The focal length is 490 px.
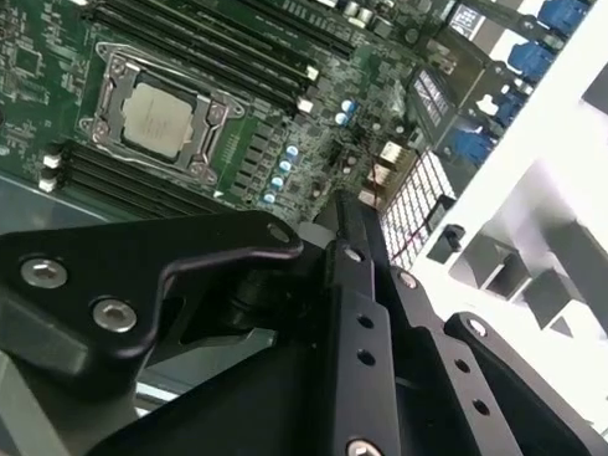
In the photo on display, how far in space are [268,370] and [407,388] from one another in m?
0.03

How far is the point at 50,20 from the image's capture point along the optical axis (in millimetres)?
318

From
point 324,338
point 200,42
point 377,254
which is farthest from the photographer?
point 200,42

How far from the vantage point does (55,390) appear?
2.77 inches

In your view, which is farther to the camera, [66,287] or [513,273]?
[513,273]

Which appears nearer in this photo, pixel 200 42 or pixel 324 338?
pixel 324 338

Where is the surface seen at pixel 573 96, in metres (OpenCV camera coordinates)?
(0.097, -0.047, 0.175)

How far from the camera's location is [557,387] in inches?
19.01

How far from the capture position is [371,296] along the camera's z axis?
10.9 cm

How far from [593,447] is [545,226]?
0.33m

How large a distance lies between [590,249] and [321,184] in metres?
0.20

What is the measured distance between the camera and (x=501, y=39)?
31.0 centimetres

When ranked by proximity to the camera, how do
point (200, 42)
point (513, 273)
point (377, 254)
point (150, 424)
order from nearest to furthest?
point (150, 424) → point (377, 254) → point (200, 42) → point (513, 273)

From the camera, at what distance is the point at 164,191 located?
0.37 meters

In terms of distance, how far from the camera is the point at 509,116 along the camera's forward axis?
0.21 meters

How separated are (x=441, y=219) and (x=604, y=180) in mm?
232

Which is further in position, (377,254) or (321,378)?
(377,254)

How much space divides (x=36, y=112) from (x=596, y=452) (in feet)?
1.23

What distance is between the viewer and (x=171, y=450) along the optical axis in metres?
0.06

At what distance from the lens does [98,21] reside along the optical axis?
31.4 cm

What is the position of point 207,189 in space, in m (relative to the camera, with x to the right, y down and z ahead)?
(-0.072, -0.029, 0.372)

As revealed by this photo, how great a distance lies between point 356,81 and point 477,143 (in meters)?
0.14

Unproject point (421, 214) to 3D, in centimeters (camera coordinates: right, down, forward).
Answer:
(6.3, -0.7, 26.2)
